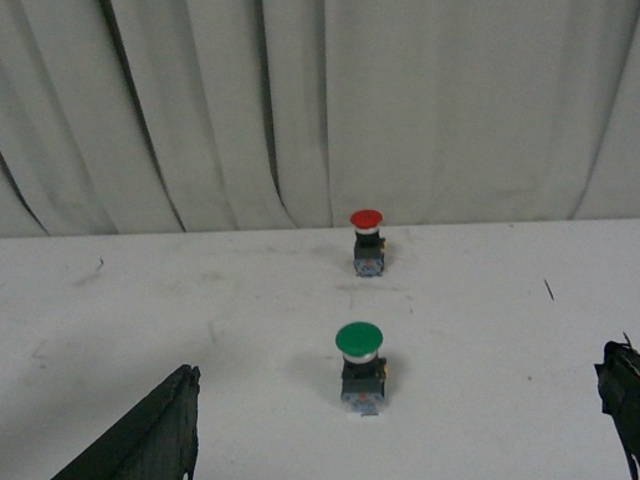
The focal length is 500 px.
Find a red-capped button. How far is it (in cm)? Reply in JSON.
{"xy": [365, 219], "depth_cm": 58.2}
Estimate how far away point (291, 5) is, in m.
0.53
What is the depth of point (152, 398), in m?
0.09
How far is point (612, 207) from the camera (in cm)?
66.3
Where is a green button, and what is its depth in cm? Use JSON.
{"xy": [359, 340], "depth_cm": 40.0}
